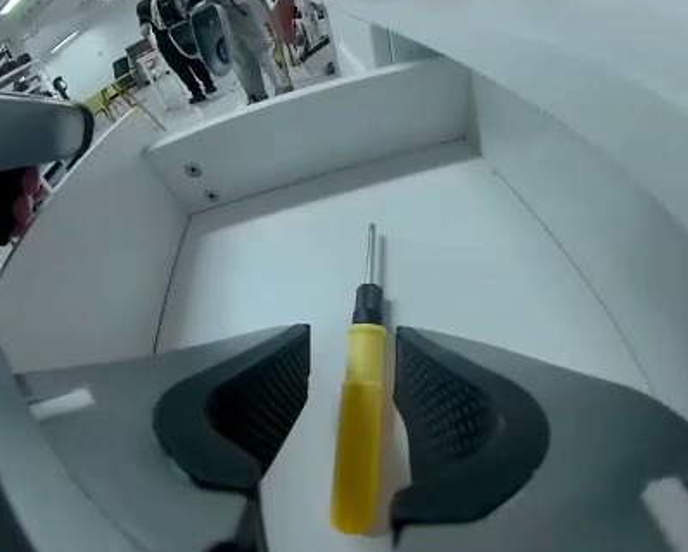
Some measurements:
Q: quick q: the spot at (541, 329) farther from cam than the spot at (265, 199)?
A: no
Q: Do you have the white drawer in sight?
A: yes
